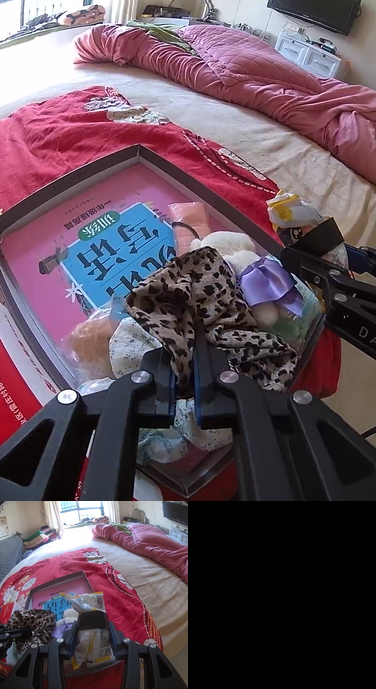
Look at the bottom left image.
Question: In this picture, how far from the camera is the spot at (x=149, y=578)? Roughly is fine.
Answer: The camera is 0.30 m from the spot at (x=149, y=578).

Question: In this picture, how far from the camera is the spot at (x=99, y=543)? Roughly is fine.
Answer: The camera is 0.73 m from the spot at (x=99, y=543).

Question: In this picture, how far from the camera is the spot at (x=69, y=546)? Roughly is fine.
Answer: The camera is 0.79 m from the spot at (x=69, y=546).

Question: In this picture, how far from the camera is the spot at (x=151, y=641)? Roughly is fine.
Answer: The camera is 0.14 m from the spot at (x=151, y=641).

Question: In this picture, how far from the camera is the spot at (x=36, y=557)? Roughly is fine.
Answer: The camera is 0.77 m from the spot at (x=36, y=557).

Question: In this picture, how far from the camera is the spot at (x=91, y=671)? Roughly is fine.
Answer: The camera is 0.11 m from the spot at (x=91, y=671).

